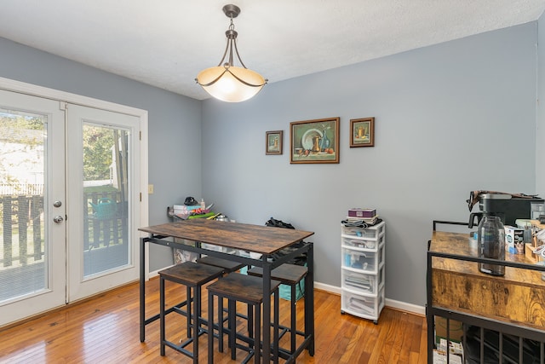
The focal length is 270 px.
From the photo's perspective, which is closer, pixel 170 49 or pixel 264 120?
pixel 170 49

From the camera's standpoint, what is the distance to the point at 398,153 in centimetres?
263

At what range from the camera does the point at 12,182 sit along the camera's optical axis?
2.38 metres

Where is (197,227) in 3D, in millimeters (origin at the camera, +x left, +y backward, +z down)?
(626, -2225, 375)

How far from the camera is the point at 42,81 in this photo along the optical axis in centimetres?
253

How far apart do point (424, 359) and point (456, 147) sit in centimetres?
172

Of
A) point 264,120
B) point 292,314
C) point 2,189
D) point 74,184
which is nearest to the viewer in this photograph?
point 292,314

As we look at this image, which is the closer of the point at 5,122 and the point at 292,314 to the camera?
the point at 292,314

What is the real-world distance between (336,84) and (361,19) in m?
0.95

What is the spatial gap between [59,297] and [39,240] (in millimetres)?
605

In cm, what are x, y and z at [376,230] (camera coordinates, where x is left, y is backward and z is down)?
(-94, -241, 44)

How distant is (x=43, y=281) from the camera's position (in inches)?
102

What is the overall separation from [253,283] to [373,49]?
233 centimetres

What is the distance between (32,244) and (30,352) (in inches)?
37.6

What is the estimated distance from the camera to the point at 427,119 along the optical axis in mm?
2492

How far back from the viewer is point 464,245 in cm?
163

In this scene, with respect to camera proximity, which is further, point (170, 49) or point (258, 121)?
point (258, 121)

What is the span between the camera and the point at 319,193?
10.1ft

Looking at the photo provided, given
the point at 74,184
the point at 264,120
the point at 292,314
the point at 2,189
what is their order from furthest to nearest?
the point at 264,120
the point at 74,184
the point at 2,189
the point at 292,314

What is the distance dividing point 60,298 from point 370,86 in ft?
12.5

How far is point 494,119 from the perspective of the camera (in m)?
2.22

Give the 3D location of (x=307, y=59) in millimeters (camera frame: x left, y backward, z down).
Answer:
(-360, -2732, -1251)

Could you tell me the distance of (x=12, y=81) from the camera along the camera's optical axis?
7.68ft
